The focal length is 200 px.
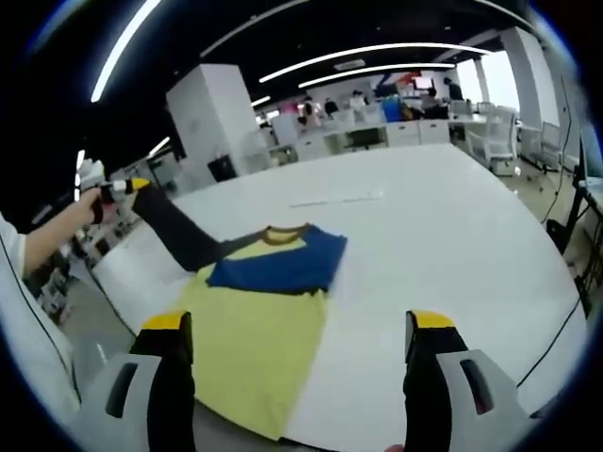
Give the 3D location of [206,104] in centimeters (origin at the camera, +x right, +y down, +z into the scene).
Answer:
(-141.3, -189.0, 245.4)

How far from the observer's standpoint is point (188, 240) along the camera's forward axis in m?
0.465

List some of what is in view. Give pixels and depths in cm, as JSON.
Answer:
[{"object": "wide white bench", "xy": [443, 245], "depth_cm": 30.5}, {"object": "dark sleeve", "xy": [179, 231], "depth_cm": 44.4}]

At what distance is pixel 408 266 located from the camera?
30.2cm

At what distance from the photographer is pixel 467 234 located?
0.297 meters

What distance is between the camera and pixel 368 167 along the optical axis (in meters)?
0.781

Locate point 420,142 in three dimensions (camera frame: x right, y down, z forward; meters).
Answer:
(1.419, -0.972, 1.851)

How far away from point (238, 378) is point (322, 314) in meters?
0.159

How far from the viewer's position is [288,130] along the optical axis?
243.8 cm

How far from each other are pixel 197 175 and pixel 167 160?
339.5 centimetres

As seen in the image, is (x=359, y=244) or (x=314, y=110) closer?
(x=359, y=244)

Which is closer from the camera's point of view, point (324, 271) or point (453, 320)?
point (453, 320)

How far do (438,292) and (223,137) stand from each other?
3149mm

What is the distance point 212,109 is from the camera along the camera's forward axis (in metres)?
2.476

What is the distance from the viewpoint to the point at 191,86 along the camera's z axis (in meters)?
2.312

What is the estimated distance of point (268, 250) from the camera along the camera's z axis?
47.6 centimetres

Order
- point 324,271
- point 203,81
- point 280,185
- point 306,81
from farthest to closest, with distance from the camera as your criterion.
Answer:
point 306,81 > point 203,81 > point 280,185 > point 324,271

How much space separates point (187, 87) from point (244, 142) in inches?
58.36
